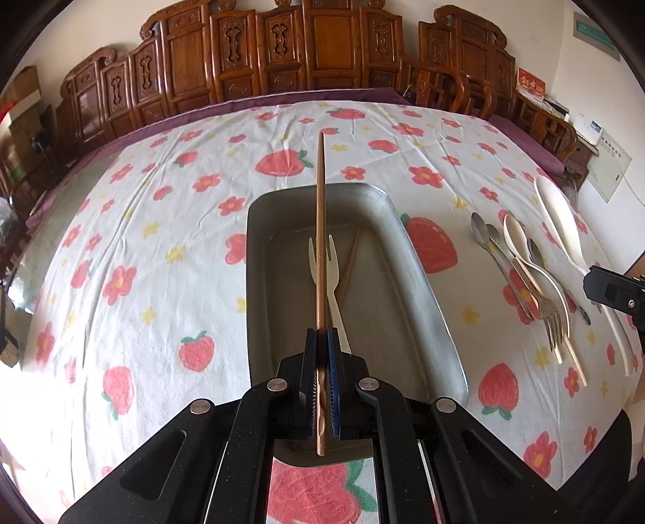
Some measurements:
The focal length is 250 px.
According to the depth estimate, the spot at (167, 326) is 19.4 cm from the camera.
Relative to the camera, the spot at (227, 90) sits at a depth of 88.2 cm.
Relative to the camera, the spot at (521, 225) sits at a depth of 27.2 cm.
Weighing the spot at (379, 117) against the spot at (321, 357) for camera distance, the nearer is the spot at (321, 357).
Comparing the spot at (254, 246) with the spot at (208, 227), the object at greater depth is the spot at (208, 227).
